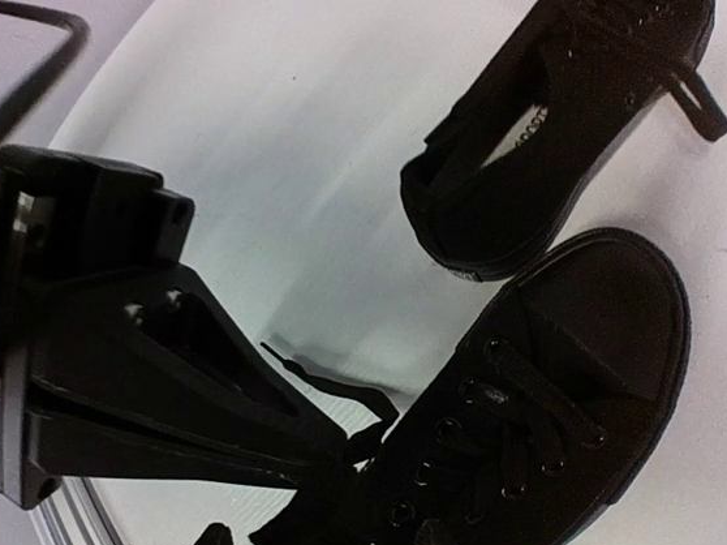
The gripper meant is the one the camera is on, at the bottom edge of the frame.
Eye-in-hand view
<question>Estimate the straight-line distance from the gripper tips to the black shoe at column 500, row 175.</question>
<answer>From the end effector fingertips to the black shoe at column 500, row 175 it is 12.7 cm.</answer>
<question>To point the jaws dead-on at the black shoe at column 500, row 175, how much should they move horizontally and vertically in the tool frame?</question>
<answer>The sideways and vertical offset from the gripper's axis to the black shoe at column 500, row 175 is 6.0 cm right and 6.7 cm up.</answer>
